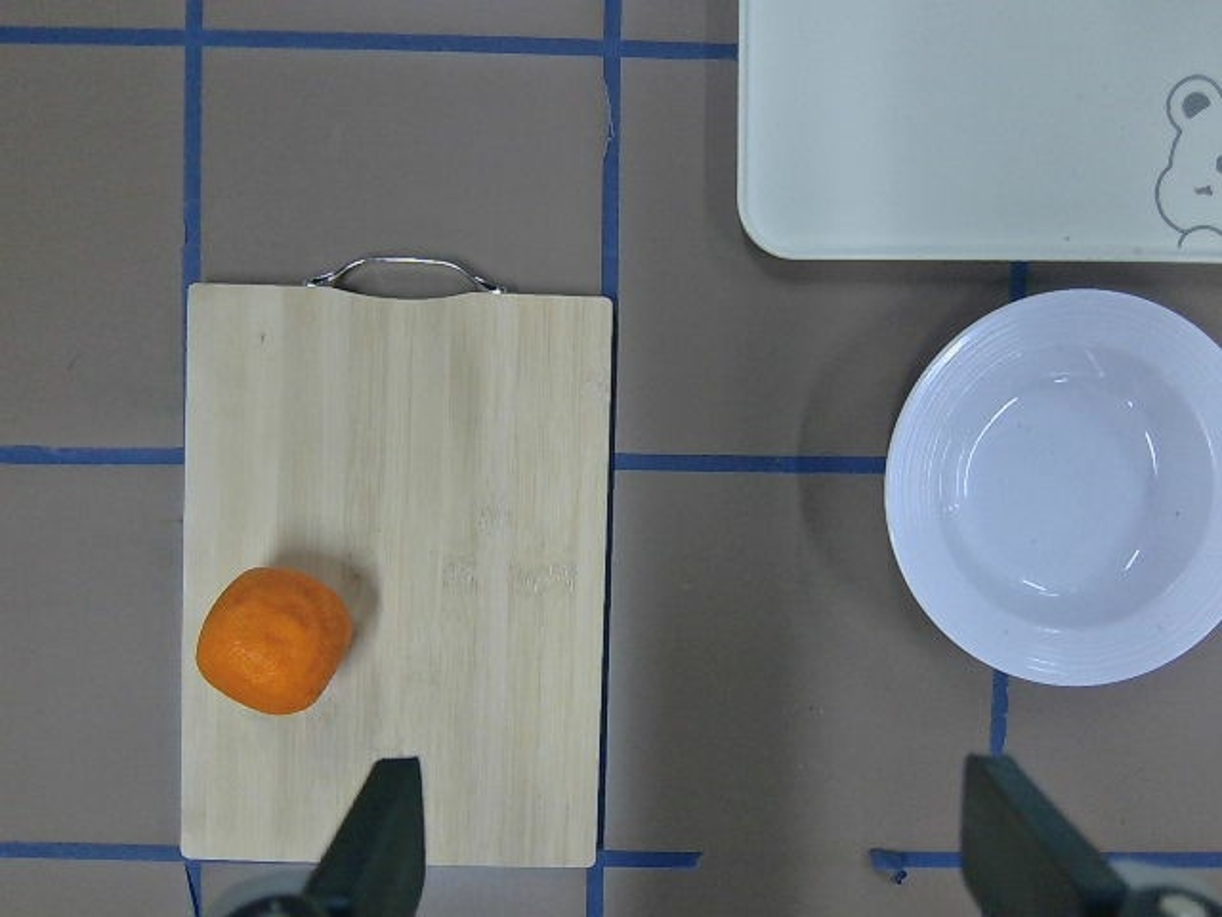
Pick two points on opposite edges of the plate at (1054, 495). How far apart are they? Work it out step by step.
Physical span ≈ 21.9 cm
Edges: (1053, 293), (1053, 682)
Span in the image = 682 − 293 = 389 px
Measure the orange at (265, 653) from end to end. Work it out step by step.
Physical span ≈ 7.0 cm
Edges: (242, 701), (305, 575)
Span in the image = √((305 − 242)² + (701 − 575)²) = 141 px
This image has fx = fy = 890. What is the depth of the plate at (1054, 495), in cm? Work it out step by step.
Depth = focal length × physical span / span in the image = 890 × 21.9 / 389 = 50.1 cm
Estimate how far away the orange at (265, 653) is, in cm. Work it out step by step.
Depth = focal length × physical span / span in the image = 890 × 7.0 / 141 = 44.2 cm
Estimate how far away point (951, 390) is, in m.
0.495
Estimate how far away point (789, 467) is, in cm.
52.5
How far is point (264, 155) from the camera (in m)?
0.512
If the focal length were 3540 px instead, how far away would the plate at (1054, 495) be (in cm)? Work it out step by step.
Depth = focal length × physical span / span in the image = 3540 × 21.9 / 389 = 199.3 cm
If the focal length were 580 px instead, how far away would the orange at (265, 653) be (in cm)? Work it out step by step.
Depth = focal length × physical span / span in the image = 580 × 7.0 / 141 = 28.8 cm
